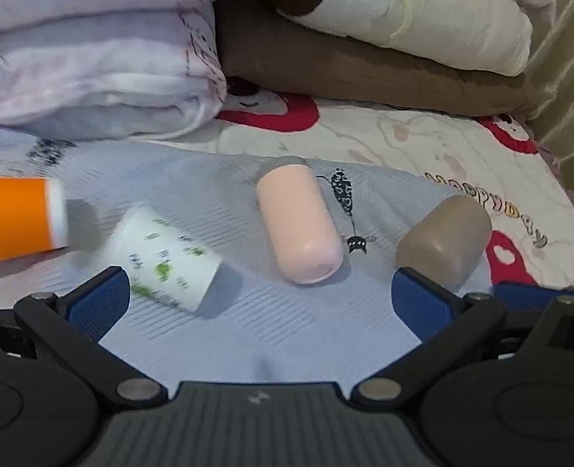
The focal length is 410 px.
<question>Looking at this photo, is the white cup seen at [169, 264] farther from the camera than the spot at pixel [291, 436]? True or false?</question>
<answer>true</answer>
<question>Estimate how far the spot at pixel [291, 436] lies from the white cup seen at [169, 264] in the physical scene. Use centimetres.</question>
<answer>My estimate is 25.1 cm.</answer>
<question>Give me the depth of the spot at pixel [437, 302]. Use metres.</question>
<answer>About 0.114 m.</answer>
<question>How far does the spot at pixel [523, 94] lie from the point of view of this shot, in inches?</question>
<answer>Close to 26.9 in.</answer>
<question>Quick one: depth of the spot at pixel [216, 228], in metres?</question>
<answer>Roughly 0.387 m.</answer>
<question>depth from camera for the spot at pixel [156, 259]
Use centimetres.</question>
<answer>It's about 28.8 cm away.</answer>
